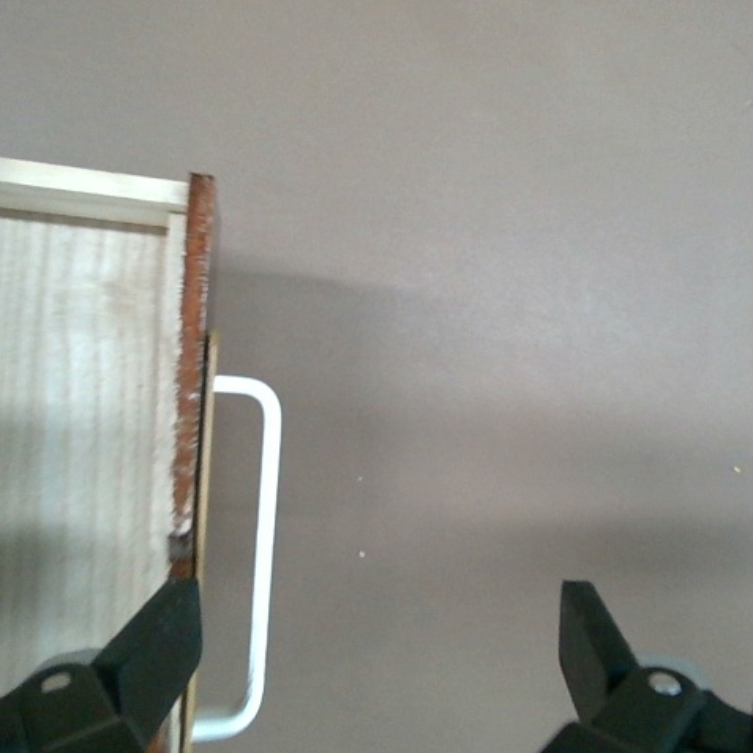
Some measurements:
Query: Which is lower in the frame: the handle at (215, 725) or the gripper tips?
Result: the handle at (215, 725)
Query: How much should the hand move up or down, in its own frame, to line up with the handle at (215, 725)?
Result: down 10.1 centimetres
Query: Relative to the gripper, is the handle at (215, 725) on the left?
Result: yes
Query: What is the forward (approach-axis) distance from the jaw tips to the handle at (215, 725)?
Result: about 9.9 centimetres
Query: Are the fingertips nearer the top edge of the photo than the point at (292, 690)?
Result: yes
